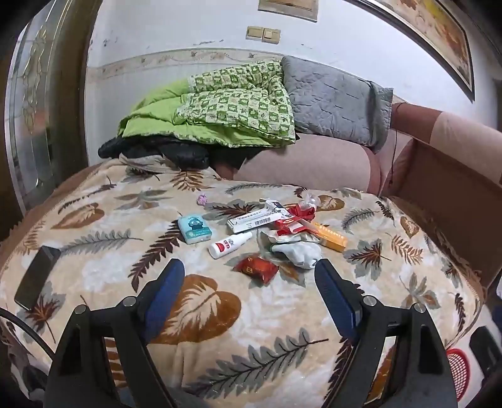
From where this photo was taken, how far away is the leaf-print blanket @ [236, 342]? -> 20.9 cm
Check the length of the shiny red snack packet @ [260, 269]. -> 6.3 cm
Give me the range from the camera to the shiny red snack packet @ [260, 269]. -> 30.5 cm
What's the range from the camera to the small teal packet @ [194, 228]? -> 38.1 cm
